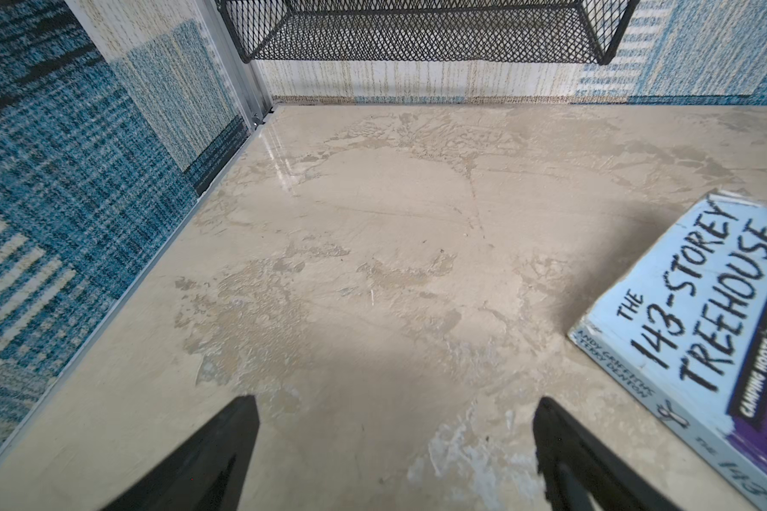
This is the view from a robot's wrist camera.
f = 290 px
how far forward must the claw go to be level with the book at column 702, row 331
2.1 inches

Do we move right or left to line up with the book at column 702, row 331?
right

